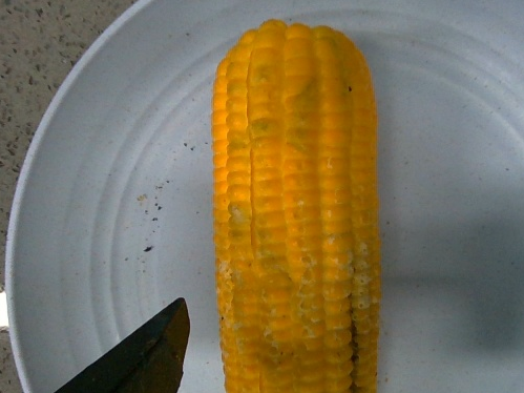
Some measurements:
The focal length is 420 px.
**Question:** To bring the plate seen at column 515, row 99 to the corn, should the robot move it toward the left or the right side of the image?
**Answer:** left

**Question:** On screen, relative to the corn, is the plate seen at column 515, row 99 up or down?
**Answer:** up

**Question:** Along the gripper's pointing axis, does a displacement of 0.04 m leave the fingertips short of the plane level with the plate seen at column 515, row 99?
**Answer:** Yep

